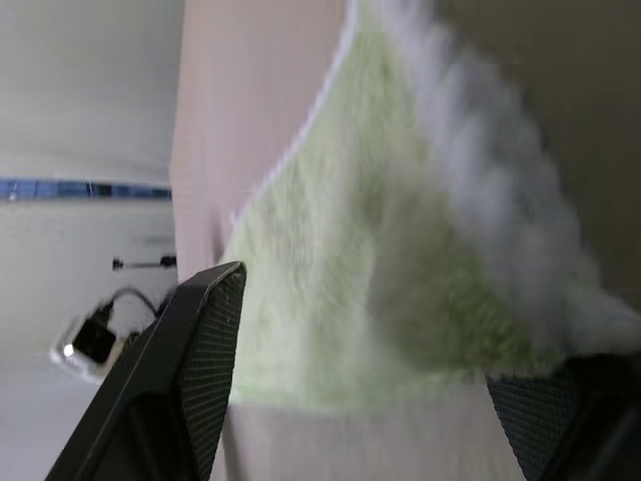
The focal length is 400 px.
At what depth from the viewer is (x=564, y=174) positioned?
77 mm

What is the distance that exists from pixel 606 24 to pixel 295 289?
0.14 meters

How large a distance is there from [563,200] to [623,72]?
0.95 inches

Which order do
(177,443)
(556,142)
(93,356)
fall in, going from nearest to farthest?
(177,443) < (556,142) < (93,356)

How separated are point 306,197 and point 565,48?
0.372ft

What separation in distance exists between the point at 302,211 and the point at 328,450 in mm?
102

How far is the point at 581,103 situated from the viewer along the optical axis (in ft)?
0.25

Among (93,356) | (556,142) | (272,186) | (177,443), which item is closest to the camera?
(177,443)

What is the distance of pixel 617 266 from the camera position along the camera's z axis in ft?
0.24

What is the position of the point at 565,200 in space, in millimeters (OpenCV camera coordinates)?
(48, -7, 76)

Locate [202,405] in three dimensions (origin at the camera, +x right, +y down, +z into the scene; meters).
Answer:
(-0.020, 0.029, 0.068)

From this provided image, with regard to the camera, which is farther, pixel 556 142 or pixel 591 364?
pixel 556 142

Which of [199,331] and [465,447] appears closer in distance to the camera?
[199,331]

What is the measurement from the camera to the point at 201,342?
6.8 cm

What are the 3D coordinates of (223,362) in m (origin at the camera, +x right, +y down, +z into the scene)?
(-0.019, 0.026, 0.081)

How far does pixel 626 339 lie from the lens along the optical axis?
6.3 cm

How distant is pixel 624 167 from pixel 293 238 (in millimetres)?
137

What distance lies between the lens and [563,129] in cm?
8.0

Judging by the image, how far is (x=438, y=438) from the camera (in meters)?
0.10

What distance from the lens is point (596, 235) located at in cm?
7.4

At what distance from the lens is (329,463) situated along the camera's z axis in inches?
6.43

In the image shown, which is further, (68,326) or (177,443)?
(68,326)

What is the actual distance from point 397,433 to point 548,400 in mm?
65
